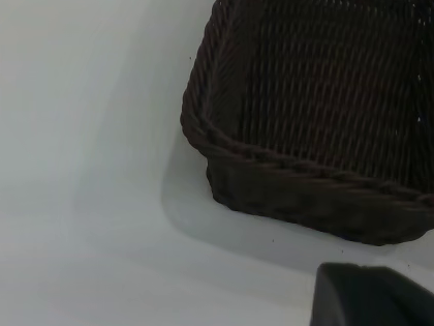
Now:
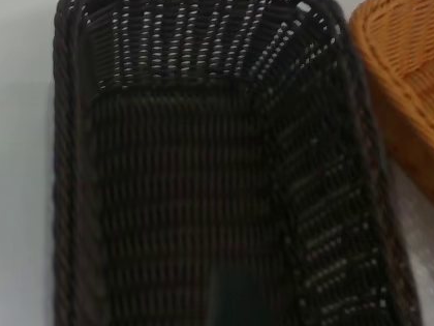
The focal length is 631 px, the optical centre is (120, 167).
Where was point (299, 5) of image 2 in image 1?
out of view
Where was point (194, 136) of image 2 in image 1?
[354, 21]
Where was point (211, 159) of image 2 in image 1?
[364, 41]
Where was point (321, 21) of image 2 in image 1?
out of view
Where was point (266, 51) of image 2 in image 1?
out of view
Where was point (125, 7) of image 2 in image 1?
out of view
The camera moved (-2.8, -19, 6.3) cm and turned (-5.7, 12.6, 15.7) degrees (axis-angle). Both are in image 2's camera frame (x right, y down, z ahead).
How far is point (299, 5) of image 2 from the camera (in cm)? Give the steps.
In image 1: out of view, so can't triangulate
Estimated depth ≈ 47.0 cm
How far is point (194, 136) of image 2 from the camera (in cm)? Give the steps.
In image 1: (354, 21)
Lens distortion: small
Corrected for the turn = (354, 21) rotated by (5.7, -12.6, -15.7) degrees = (157, -77)
Shift in y = -77 - 136 = -213 px
Pixels from centre = -77 - 167 = -244 px
Depth = (focal length × move down - pixels from centre × move ahead) / shift = (631 × (-19) - (-244) × 6.3) / (-213) = (-11989 - (-1537.2)) / (-213) = -10451.8 / (-213) = 49.1 cm
